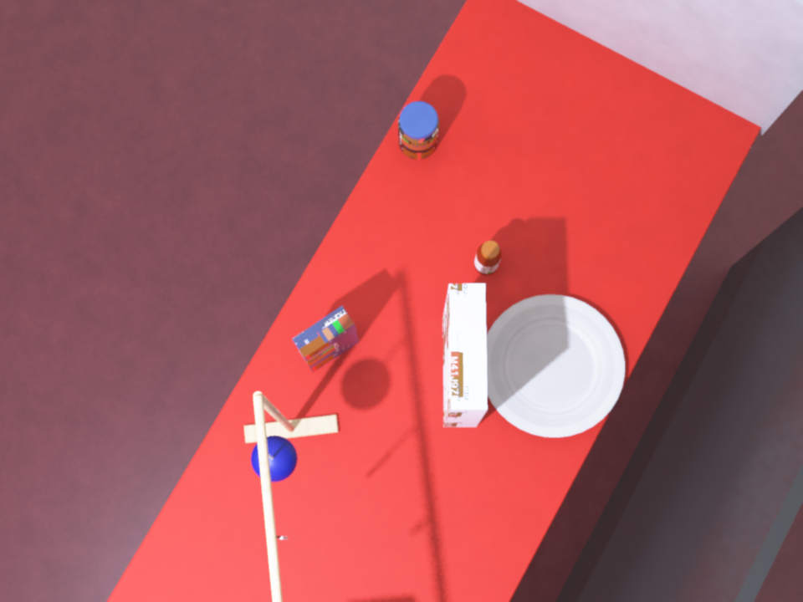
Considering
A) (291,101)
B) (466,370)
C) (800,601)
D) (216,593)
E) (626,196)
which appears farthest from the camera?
(291,101)

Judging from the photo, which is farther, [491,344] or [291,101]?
[291,101]

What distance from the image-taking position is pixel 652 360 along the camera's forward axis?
2841 mm

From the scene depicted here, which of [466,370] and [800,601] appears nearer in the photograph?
[466,370]

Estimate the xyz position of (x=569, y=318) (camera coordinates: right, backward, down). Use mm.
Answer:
(294, -2040, 32)

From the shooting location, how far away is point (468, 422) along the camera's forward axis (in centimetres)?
193.2

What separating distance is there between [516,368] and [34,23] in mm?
1740

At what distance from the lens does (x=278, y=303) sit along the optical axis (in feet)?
9.421

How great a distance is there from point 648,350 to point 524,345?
2.956 feet

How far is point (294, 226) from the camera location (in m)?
2.912

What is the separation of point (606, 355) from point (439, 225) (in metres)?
0.374

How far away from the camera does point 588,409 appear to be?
2006 mm

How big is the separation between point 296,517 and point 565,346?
1.812ft

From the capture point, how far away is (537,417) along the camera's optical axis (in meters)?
2.003

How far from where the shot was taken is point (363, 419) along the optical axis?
2.014 m

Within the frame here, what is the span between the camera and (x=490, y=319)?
2.049 m

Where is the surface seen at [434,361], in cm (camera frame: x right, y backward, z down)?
(5.8, -203.4, 10.6)
